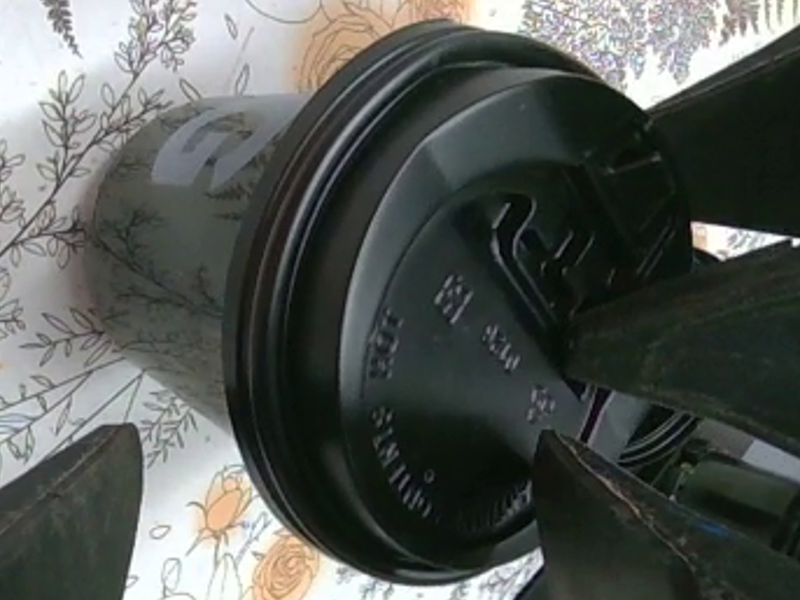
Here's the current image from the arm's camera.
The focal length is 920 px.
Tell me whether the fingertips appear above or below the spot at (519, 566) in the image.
above
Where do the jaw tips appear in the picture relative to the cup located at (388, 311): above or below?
below
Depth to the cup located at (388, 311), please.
4.9 inches
